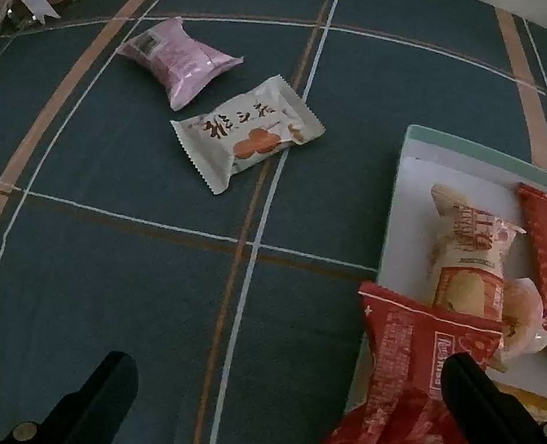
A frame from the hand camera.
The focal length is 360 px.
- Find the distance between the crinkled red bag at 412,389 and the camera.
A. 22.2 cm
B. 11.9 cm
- B
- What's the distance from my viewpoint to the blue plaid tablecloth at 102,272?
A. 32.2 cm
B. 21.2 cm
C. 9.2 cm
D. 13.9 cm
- B
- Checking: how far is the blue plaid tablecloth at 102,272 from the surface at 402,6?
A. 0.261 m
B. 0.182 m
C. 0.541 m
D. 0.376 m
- D
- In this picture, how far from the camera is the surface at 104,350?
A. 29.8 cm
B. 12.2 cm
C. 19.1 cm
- C
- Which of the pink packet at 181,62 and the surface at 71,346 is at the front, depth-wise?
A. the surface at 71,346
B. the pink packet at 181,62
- A
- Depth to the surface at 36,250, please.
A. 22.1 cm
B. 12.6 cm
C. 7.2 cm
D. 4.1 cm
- A
